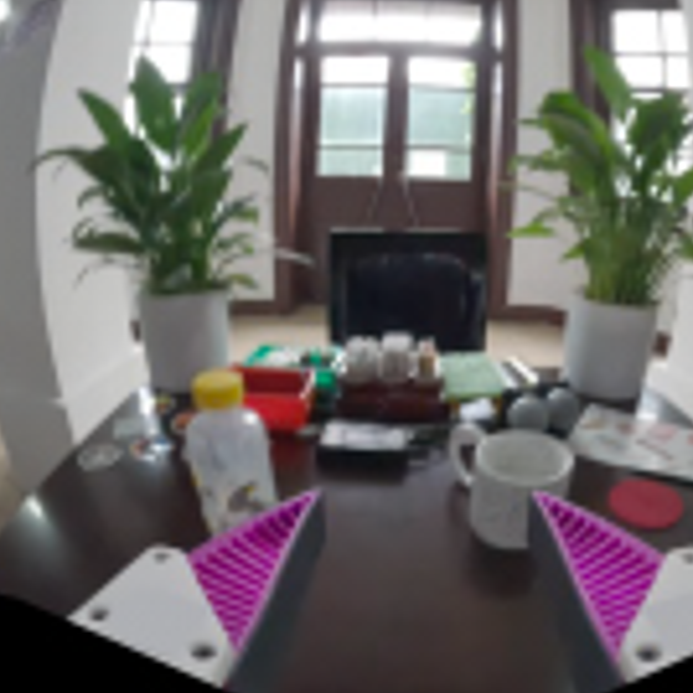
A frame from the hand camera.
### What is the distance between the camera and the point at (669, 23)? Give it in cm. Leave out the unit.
200.9

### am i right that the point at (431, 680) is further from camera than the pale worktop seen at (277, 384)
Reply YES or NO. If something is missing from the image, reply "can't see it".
can't see it

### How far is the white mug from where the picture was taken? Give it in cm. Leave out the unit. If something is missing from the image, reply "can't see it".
34.2

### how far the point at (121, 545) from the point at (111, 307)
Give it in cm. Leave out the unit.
130.9

